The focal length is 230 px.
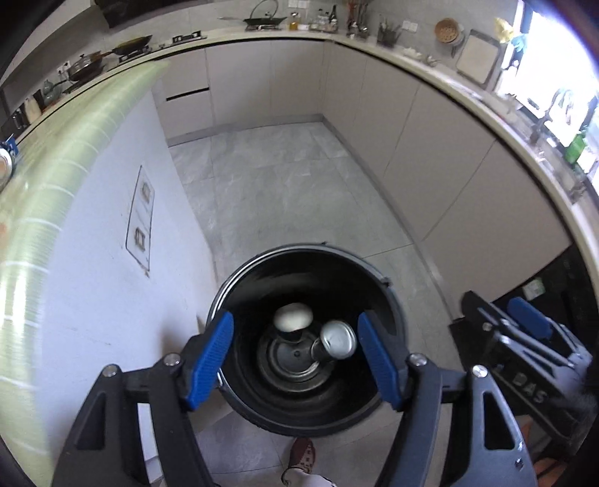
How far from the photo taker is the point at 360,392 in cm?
25.6

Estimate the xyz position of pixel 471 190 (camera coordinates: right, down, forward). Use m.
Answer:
(0.696, -0.256, 0.664)

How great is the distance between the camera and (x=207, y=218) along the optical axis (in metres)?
1.161

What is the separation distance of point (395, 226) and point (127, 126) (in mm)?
1289

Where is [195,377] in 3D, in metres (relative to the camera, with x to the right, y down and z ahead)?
(-0.034, 0.043, 0.068)

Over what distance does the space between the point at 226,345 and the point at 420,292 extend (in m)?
1.147

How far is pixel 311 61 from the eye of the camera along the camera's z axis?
1.203 metres

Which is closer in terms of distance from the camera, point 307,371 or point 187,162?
point 307,371

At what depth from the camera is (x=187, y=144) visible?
1.520 meters

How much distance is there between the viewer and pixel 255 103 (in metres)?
1.444

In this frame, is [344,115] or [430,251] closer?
[430,251]

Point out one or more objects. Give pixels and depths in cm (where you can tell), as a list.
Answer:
- silver can (337,341)
- round black trash bin (239,393): 23.1 cm

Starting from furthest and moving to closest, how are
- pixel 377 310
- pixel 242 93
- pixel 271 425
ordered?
pixel 242 93 > pixel 377 310 > pixel 271 425

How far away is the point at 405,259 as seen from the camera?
1.109m

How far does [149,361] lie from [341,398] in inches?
10.84

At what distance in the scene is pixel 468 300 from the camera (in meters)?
0.126

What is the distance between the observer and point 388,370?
73mm

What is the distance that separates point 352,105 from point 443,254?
1064mm
